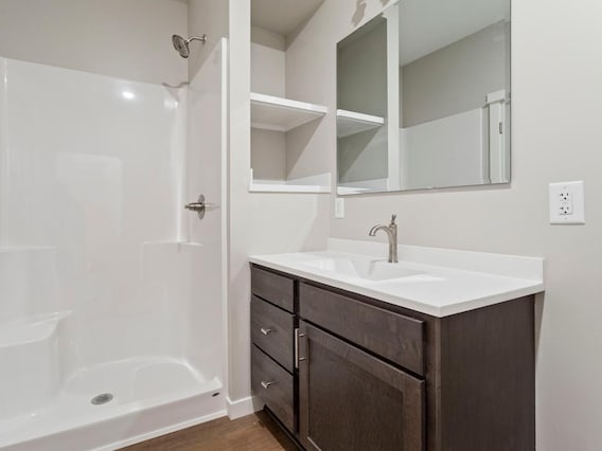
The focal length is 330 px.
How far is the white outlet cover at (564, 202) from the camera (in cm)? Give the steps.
Opposite edges: (566, 181), (566, 224)
Physical size ~ 12.4 cm
Apparent size = 224 - 181 = 43 px
Depth = focal length * physical size / apparent size = 330 * 12.4 / 43 = 95.2 cm
